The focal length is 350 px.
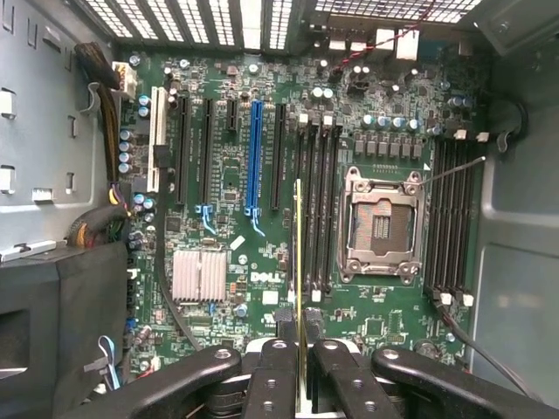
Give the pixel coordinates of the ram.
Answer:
[299,262]

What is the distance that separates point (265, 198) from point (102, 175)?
136mm

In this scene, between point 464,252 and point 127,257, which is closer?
point 127,257

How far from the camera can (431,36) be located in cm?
28.1

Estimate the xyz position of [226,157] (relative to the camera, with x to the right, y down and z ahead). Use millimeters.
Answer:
(-45, -49, 298)

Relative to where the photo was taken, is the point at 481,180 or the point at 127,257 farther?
the point at 481,180

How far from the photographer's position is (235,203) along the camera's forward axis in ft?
0.99

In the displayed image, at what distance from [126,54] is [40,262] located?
196mm

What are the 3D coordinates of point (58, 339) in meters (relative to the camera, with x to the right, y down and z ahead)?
(-0.119, 0.068, 0.185)

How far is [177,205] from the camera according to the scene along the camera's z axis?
299mm

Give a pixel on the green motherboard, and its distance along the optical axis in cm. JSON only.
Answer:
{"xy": [236, 262], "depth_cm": 30.4}

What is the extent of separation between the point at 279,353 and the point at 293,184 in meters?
0.21

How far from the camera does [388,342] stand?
0.32 m

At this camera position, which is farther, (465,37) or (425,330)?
(425,330)

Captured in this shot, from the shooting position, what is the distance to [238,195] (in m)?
0.30

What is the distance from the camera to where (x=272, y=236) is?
30.4cm

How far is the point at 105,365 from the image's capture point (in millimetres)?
203

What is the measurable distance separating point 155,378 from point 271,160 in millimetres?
232

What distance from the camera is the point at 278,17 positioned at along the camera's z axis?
0.763 feet

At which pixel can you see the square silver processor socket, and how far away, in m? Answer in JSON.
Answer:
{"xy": [383, 227], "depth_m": 0.307}
